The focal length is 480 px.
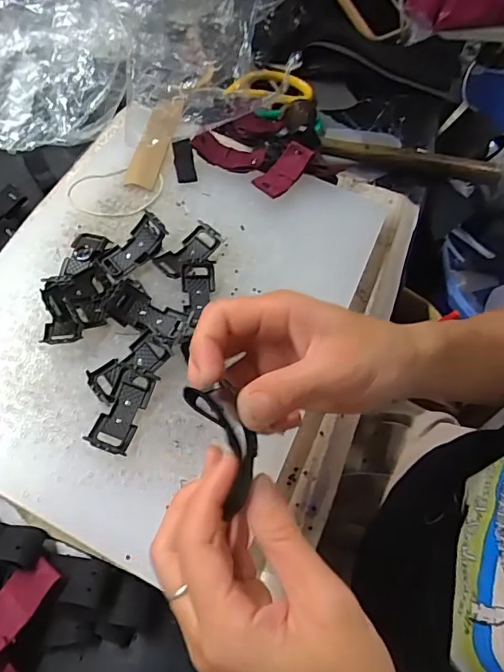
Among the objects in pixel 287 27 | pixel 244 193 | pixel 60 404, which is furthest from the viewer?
pixel 287 27

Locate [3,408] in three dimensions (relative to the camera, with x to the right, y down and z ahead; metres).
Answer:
(-0.161, 0.047, 0.296)

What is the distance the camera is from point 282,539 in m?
0.204

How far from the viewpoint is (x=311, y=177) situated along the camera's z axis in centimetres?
45.2

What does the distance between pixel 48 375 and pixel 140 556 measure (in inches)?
5.18

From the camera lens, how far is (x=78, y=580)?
0.901 feet

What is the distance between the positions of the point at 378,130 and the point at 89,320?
422 mm

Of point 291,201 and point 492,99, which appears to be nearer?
point 291,201

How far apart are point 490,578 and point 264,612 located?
0.146m

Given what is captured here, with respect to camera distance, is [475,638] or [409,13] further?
[409,13]

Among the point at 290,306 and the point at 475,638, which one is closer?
the point at 290,306

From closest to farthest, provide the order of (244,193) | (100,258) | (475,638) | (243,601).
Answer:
(243,601)
(475,638)
(100,258)
(244,193)

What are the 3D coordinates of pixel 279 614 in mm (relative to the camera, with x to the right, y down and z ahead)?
(10, 108, 191)

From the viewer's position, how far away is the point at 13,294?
33.9 centimetres

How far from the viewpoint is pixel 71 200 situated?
15.39 inches

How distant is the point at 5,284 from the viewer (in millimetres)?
341

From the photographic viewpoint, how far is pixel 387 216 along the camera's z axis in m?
0.467

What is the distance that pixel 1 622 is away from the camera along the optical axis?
25.6cm

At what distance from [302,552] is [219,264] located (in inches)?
9.42

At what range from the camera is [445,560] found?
12.75 inches

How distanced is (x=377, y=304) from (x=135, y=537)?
0.272 metres

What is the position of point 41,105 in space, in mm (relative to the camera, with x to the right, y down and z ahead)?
(-214, -233, 465)

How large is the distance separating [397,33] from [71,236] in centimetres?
51.9
